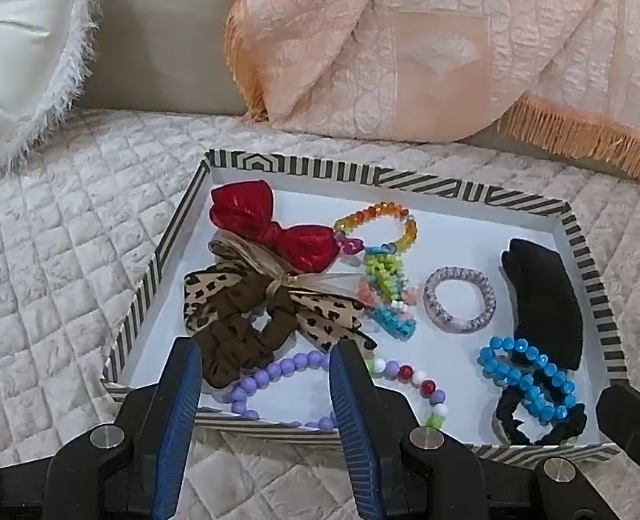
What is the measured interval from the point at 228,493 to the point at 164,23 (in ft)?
1.570

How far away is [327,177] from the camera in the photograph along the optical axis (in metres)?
0.382

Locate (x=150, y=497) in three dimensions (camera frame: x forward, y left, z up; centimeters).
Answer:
(6.5, 2.7, -4.0)

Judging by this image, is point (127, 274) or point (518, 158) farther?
point (518, 158)

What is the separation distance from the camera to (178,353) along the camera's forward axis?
0.108 metres

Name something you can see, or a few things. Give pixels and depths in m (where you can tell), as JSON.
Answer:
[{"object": "striped-rim tray", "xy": [151, 280], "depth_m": 0.284}, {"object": "purple bead bracelet", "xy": [273, 374]}, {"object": "red bow", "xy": [269, 225], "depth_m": 0.334}, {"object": "blue bead bracelet", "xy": [527, 372]}, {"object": "lilac bracelet", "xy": [461, 299]}]

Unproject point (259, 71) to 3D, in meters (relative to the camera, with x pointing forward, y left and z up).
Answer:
(0.446, 0.060, 0.197)

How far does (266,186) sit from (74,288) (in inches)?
6.84

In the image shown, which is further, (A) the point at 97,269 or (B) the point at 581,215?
(B) the point at 581,215

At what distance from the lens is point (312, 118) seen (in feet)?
1.535

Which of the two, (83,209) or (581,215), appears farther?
(581,215)

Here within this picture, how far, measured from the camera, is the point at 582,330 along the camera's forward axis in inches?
10.85

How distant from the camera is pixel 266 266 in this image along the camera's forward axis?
30.3 centimetres

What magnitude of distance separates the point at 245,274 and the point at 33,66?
29.6 cm

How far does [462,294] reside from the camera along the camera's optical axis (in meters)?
0.333

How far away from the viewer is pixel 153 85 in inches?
19.82

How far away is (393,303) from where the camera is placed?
0.308 m

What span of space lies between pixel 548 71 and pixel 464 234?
0.201m
